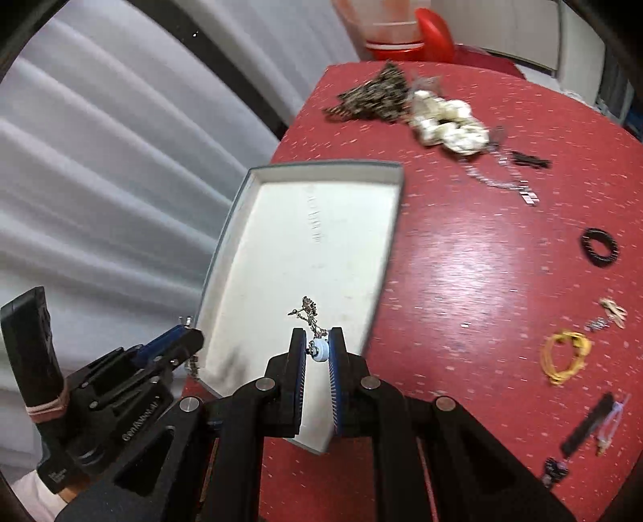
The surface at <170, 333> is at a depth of 7.3 inches.
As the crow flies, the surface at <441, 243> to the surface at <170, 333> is 10.2 inches.
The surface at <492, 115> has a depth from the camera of 8.1 inches.
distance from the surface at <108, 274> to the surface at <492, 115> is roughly 24.8 inches
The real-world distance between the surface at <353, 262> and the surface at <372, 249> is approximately 0.9 inches.
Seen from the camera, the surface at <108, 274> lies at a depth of 12.6 inches.
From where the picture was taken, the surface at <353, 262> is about 9.3 inches away.
